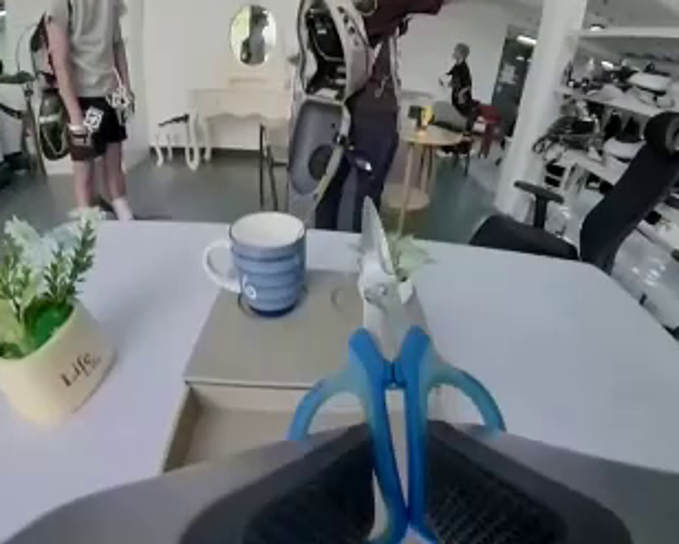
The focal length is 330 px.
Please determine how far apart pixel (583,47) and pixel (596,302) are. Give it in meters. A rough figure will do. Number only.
2.6
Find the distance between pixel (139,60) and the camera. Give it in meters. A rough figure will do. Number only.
2.8
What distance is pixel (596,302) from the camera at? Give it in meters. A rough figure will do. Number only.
0.5
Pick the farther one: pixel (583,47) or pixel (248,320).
pixel (583,47)
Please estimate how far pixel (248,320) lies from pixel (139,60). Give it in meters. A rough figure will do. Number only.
3.8
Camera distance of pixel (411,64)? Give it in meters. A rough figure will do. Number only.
4.6
